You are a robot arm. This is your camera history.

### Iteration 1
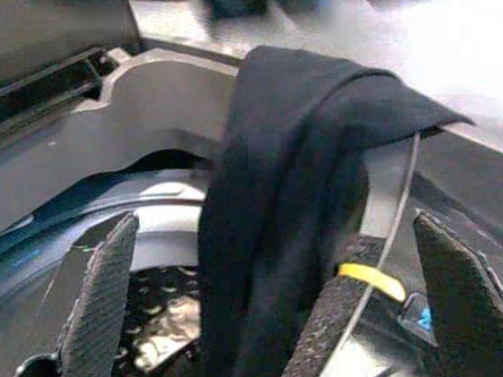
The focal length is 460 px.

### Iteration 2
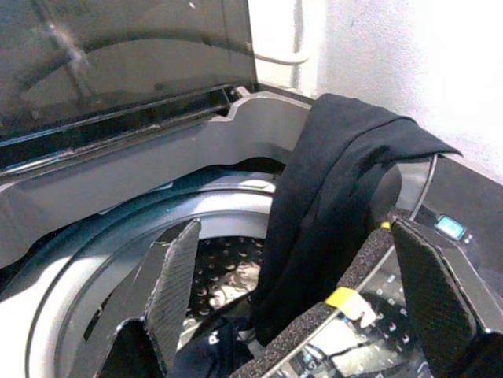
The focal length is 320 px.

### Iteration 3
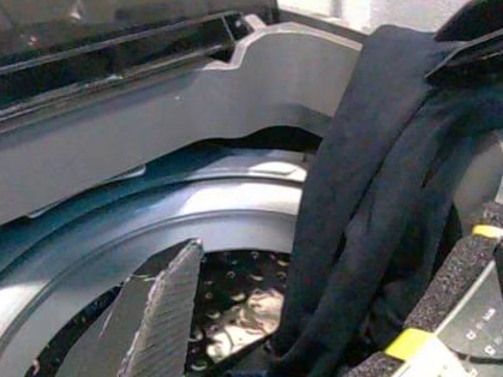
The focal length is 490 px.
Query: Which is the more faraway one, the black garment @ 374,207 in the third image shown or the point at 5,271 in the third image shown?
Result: The point at 5,271 in the third image shown lies farther out.
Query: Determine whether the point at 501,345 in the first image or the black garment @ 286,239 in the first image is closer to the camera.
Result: The point at 501,345 in the first image is nearer.
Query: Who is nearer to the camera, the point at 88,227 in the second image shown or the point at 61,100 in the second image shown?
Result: It's the point at 61,100 in the second image shown.
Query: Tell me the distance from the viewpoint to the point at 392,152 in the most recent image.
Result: Roughly 0.32 meters from the viewpoint.
